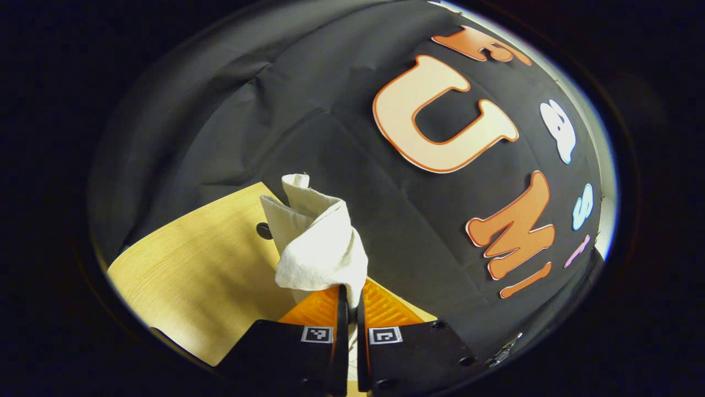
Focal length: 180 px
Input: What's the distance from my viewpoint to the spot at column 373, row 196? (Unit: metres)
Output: 0.441
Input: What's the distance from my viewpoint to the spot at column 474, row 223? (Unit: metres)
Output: 0.376
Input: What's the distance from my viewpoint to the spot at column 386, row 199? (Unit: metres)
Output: 0.432
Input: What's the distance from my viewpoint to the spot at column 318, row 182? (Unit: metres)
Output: 0.484
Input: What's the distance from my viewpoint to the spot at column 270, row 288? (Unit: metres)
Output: 0.316
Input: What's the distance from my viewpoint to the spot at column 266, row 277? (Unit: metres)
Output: 0.333
